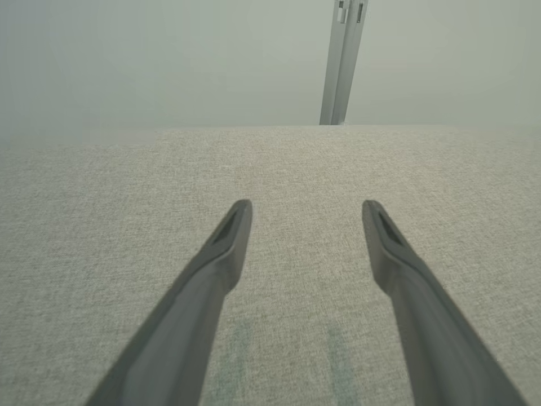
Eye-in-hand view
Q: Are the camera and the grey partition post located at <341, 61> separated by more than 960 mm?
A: No.
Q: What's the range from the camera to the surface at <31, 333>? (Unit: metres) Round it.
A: Approx. 0.14 m.
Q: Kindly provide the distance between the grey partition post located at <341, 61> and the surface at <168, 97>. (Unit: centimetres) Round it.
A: Approx. 38 cm.
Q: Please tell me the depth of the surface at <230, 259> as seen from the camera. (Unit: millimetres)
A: Approx. 87 mm.
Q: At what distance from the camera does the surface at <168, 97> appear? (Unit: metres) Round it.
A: Approx. 0.59 m.
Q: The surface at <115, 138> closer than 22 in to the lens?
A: Yes.
